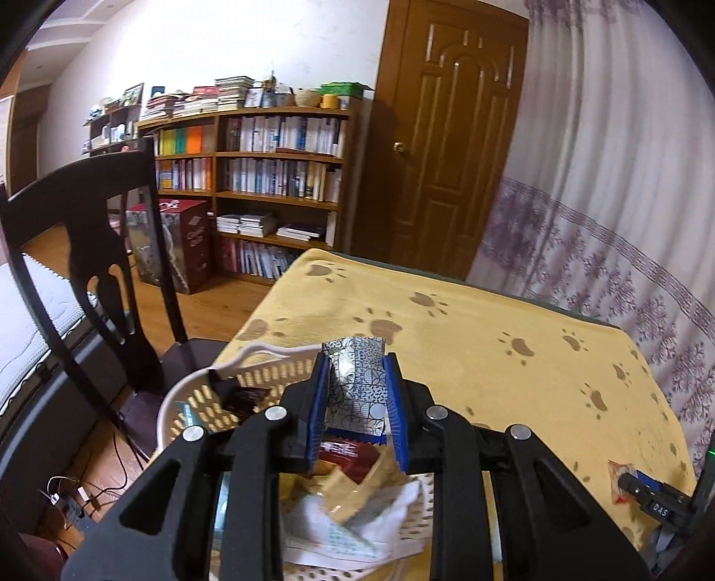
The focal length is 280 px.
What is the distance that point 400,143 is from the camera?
1.391 m

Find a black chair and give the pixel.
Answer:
[85,250]

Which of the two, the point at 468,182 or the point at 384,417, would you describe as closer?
the point at 384,417

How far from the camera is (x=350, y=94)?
3.683ft

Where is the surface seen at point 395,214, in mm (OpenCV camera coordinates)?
(245, -478, 1615)

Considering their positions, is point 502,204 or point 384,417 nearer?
point 384,417

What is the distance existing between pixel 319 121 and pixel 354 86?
0.267m

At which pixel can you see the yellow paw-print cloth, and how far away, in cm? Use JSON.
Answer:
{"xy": [514, 380], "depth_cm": 30.3}

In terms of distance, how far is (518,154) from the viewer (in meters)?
1.065

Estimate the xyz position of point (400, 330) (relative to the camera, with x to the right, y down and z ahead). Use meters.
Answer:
(0.058, 0.047, 0.347)

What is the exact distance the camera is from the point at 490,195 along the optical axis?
4.732 ft

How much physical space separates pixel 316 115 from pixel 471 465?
1.549 meters

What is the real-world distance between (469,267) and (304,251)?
3.471ft

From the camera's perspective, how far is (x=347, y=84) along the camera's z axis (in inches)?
43.11

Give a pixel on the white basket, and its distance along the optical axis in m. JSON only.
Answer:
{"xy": [203, 393], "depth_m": 0.160}

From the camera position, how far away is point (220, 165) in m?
1.402

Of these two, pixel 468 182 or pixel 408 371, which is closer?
pixel 408 371

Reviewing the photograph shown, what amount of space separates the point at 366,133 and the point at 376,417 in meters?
1.603

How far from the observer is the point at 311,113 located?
1.199 m

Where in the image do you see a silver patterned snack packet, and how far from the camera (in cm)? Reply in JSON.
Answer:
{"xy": [355, 385], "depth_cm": 10.8}

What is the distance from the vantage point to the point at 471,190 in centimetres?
145.3
